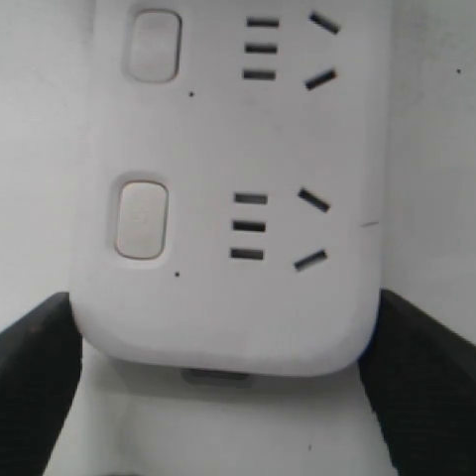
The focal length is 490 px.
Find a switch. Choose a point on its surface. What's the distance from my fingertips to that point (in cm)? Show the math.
Where the fingertips would meet: at (225, 346), depth ≈ 12.0 cm
Switch: at (144, 198), depth ≈ 11.3 cm
Ahead = object depth - fingertip depth = 11.3 - 12.0 = -0.7 cm
Right of the fingertips ≈ -1.9 cm
Down from the fingertips ≈ -3.6 cm
Straight-line distance = √(ahead² + right² + down²) = √((-0.7)² + (-1.9)² + (-3.6)²) = 4.1 cm
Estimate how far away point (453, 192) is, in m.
0.14
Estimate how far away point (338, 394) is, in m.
0.13
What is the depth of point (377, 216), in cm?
11.0
